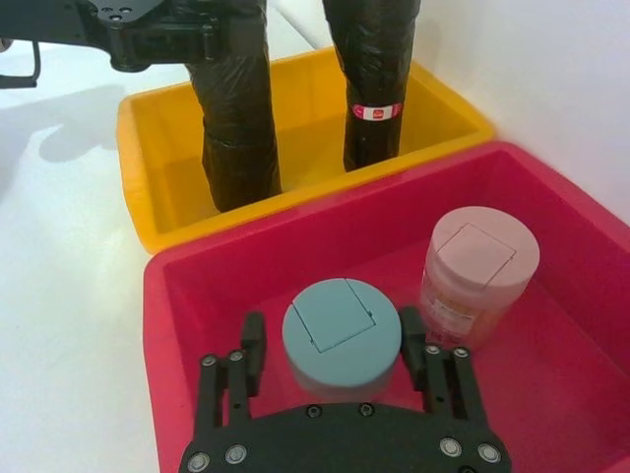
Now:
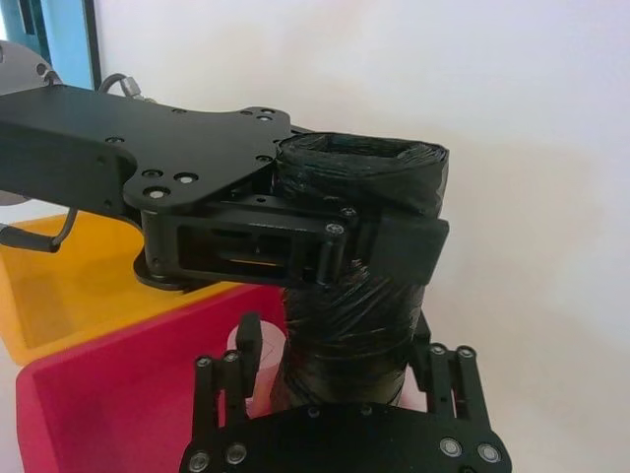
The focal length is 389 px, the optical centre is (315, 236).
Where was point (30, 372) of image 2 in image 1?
[159, 263]
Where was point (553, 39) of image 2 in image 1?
out of view
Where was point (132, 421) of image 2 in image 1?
hidden
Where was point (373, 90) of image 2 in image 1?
out of view
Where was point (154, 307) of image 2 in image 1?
[313, 186]
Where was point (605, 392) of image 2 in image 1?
out of view
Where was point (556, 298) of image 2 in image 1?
out of view
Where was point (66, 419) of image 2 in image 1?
[213, 325]
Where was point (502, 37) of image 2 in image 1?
out of view
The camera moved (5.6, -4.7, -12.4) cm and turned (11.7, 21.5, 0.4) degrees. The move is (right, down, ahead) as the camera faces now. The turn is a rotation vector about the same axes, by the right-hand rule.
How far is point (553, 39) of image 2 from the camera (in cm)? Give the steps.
Match in image 1: out of view, so can't triangulate
Estimated depth ≈ 19.3 cm
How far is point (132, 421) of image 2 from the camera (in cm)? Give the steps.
Match in image 1: hidden, so can't triangulate
Estimated depth ≈ 32.8 cm
